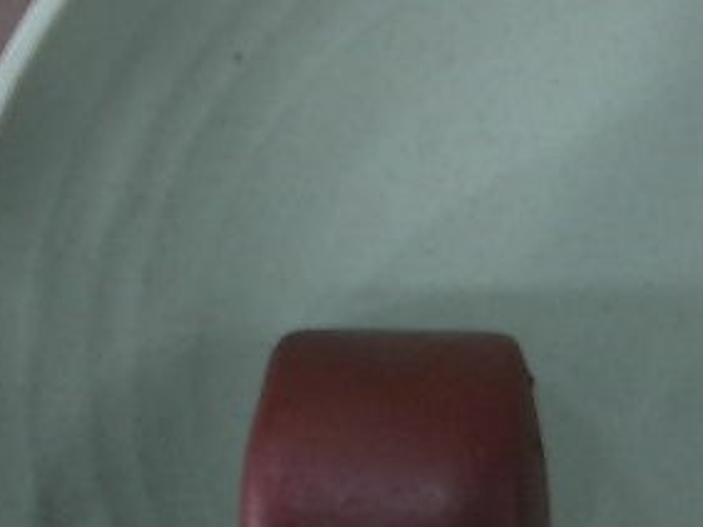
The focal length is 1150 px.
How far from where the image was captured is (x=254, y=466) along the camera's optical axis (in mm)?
139

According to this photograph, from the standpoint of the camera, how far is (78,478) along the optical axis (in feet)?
0.533

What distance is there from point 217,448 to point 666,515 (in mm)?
66

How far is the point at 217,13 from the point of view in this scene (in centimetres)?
14.3

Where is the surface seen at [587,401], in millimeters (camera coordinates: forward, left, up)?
(165, -33, -19)

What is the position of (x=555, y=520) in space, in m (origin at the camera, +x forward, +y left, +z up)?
(0.170, -0.029, -0.037)

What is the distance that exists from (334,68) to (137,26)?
0.027 metres

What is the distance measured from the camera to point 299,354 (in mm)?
147

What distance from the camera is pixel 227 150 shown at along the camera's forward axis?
15.3cm

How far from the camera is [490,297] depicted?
0.161 metres

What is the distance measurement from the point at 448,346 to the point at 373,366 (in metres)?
0.010

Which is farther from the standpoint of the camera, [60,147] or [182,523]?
[182,523]

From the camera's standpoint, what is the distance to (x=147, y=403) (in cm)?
16.4

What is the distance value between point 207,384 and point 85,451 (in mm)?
19

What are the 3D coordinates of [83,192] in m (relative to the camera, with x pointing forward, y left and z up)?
(0.148, 0.035, 0.009)

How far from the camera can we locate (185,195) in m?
0.155

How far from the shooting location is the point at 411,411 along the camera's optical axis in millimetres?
141
